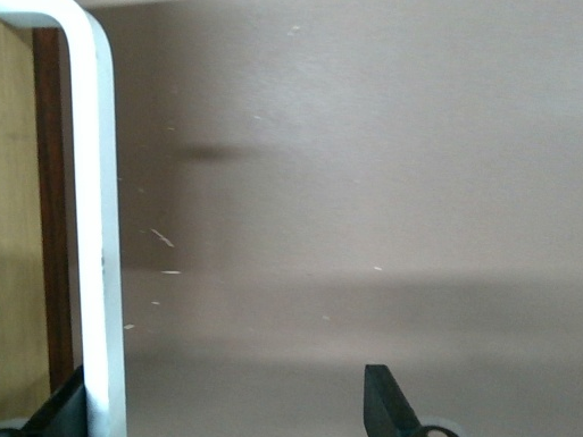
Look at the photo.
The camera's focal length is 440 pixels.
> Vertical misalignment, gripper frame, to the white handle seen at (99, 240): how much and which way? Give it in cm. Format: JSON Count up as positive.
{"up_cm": 5.7}
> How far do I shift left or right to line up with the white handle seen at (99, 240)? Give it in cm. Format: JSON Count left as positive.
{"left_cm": 3.8}
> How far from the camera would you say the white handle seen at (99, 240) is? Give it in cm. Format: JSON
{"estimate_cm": 12.9}
